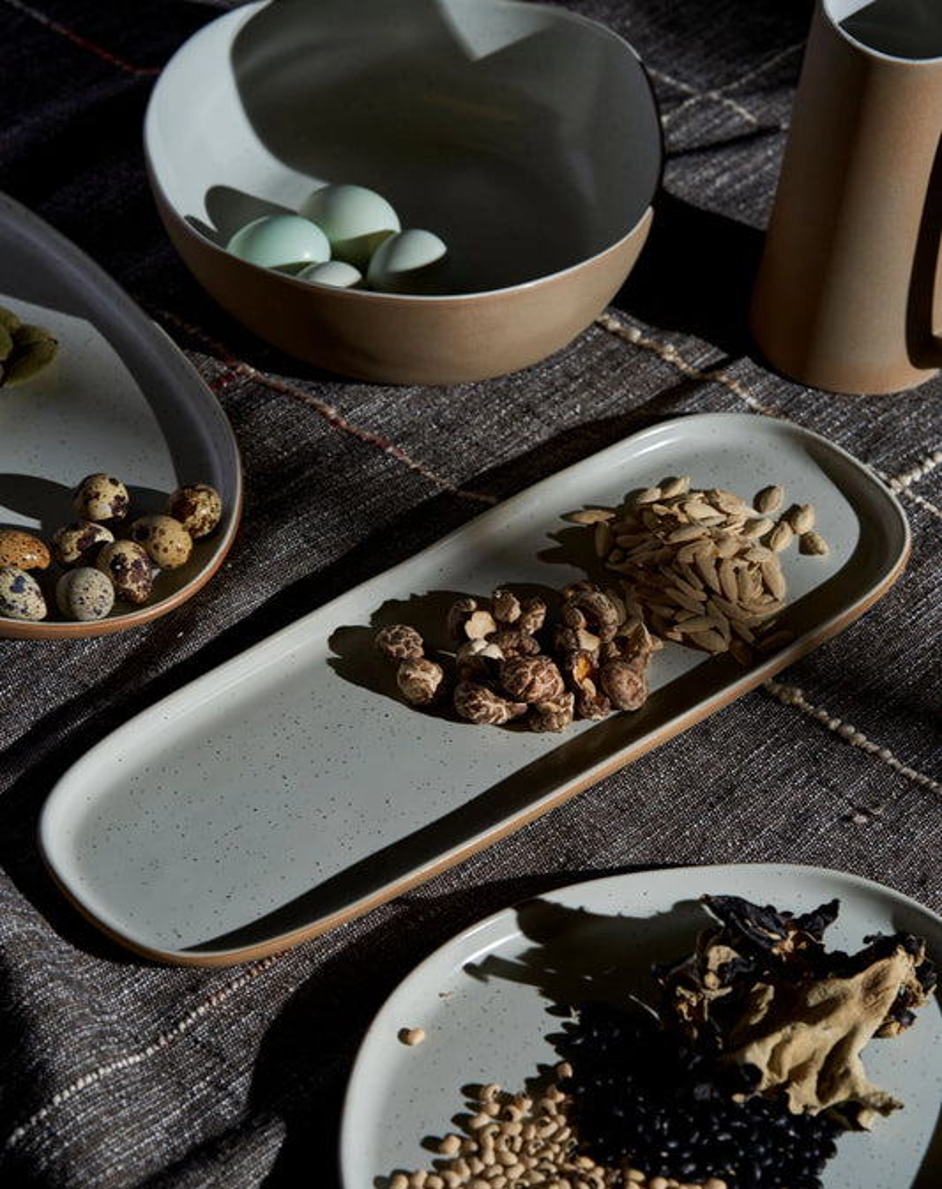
### What depth would a depth sensor at the camera report for the pile of pumpkin seeds at <704, 562>, in centimeters?
~98.0 centimeters

### Can you tell how far the dried mushroom at <794, 1006> is from the camera, in centimeters?
~84.7 centimeters

### I want to know how far the spot at pixel <373, 822> is from the camera. Use centimeters.
~92.4 centimeters

### Relative to the camera, is the spot at pixel <676, 818> farther off than the spot at pixel <686, 391>? True or false?
False

### Does the white speckled oval platter at <395, 774> lie beyond 200 centimeters of the camera? True or false?
False

### Is the spot at pixel <310, 882> or is the mint green egg at <280, 242> the farther one from the camera?
The mint green egg at <280, 242>

### Measure the mint green egg at <280, 242> to the dried mushroom at <794, 1006>, straight line. Use centimeters.
~46.5 centimeters

